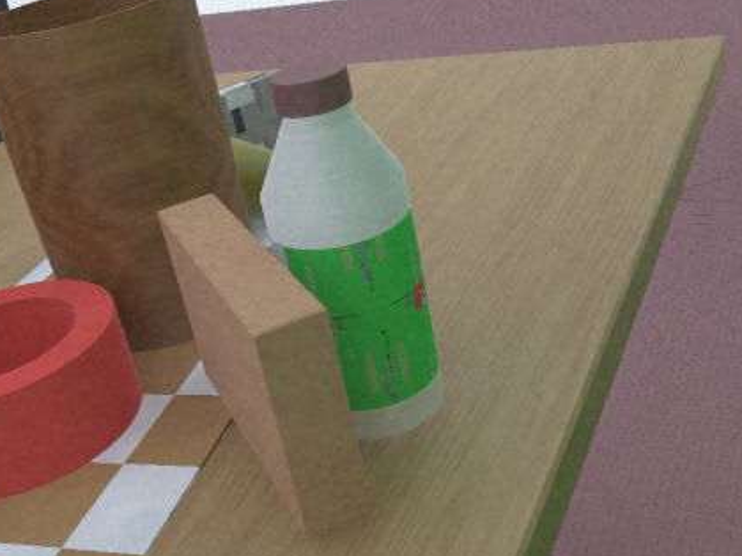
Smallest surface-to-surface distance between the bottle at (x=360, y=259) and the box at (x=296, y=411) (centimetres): 0.4
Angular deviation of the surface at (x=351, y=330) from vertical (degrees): 0
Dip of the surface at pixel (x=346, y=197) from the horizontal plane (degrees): 62
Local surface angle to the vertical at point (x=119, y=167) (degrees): 1
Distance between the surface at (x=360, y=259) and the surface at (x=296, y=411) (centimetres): 6.8
